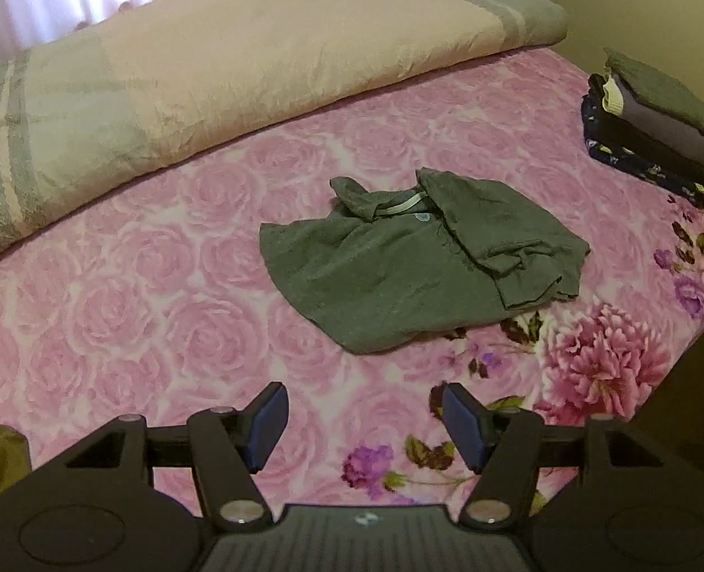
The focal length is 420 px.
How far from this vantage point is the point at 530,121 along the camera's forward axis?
2.578 feet

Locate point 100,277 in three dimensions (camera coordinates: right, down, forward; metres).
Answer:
(-0.362, -0.014, 0.532)

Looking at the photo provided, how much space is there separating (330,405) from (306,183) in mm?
348

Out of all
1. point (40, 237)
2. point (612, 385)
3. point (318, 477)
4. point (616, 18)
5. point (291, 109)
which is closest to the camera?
point (318, 477)

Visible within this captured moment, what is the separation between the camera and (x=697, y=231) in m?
0.650

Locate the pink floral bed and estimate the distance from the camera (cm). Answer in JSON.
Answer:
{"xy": [149, 324], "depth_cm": 49.6}

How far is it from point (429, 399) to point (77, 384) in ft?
1.429

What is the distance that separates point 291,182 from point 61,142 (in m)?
0.409

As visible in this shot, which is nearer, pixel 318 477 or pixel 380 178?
pixel 318 477

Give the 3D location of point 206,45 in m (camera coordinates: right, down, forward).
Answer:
(-0.295, -0.479, 0.711)

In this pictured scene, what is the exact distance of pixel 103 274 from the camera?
535mm

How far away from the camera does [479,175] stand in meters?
0.673

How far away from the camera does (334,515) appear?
2.39 inches

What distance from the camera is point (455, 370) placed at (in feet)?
1.576

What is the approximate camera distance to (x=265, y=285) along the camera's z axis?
53.7 cm

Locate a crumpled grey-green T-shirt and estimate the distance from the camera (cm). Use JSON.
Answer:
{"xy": [419, 256], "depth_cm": 56.7}

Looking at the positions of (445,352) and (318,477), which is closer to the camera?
(318,477)

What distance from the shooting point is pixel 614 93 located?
0.636 m

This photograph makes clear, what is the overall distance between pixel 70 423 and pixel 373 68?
78.2 centimetres
